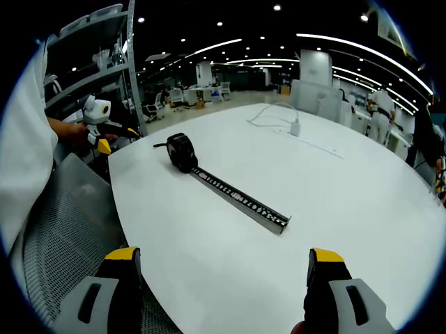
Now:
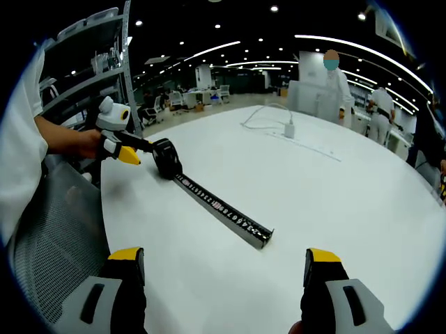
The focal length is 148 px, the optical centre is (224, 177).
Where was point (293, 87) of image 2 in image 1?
[295, 86]
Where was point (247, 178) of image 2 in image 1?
[261, 172]
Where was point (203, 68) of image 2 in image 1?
[204, 65]
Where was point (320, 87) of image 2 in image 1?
[322, 86]
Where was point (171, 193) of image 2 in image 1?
[188, 186]
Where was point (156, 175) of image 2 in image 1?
[171, 168]
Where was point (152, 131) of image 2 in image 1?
[155, 128]
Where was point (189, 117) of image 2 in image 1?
[191, 114]
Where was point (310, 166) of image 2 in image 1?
[316, 162]
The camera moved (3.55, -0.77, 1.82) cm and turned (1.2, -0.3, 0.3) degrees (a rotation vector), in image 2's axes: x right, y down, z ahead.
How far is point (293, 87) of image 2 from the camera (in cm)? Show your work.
In image 1: (295, 86)
Lens distortion: too large to triangulate
Depth by eye ≈ 91.5 cm
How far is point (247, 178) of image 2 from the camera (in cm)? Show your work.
In image 1: (261, 172)
Lens distortion: small
Without the rotation = (261, 172) rotated by (-1.2, 0.3, -0.3) degrees = (262, 175)
Disparity in x = 262 − 247 = 15 px
Pixels from centre = 262 − 224 = 38 px
Depth = (focal length × move right − pixels from centre × move ahead) ÷ disparity = (148 × 3.55 − 38 × 1.82) ÷ 15 = (525.4 − 69.16) ÷ 15 = 456.24 ÷ 15 = 30.4 cm
